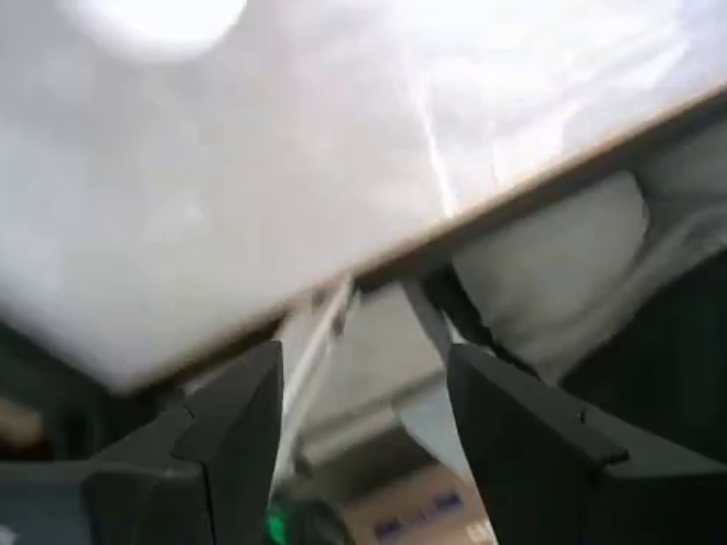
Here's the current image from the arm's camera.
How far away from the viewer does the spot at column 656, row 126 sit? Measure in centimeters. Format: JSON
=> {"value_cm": 23.3}
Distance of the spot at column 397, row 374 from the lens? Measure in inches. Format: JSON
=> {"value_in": 13.0}
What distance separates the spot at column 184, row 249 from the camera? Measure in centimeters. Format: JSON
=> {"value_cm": 19.5}
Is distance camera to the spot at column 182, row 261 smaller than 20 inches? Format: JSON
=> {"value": true}
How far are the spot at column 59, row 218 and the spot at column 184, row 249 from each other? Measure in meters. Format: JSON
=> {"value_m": 0.046}
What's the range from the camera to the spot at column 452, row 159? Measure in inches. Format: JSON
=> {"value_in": 8.2}
